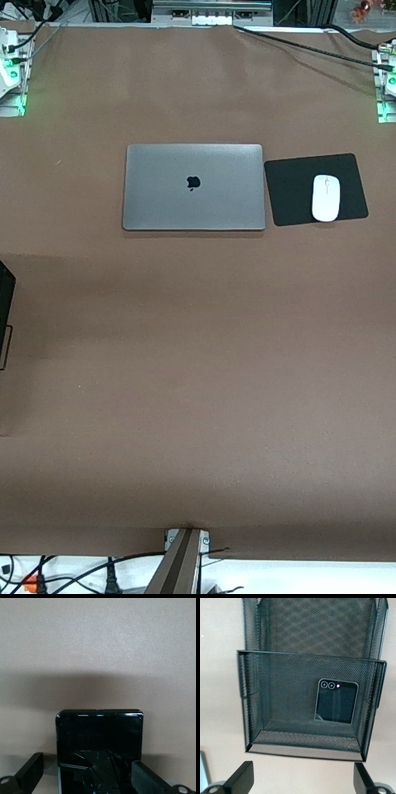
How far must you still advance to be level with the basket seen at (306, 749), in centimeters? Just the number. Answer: 19.2
